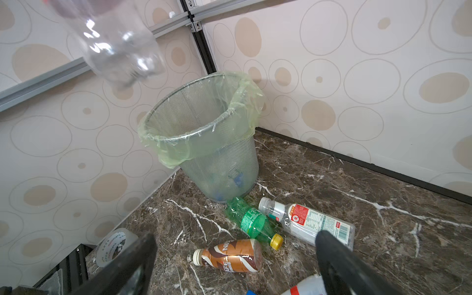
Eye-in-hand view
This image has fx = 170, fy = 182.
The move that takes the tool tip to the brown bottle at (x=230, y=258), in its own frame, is 12 mm left, 269 mm down and 154 mm forward.
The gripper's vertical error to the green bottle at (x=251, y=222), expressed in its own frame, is 235 mm down.
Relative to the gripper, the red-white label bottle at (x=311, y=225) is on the right.
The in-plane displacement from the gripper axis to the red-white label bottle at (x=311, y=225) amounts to 161 mm right and 208 mm down.
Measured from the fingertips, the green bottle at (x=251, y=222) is 319 mm away.
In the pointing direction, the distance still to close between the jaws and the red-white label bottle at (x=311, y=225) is 184 mm.
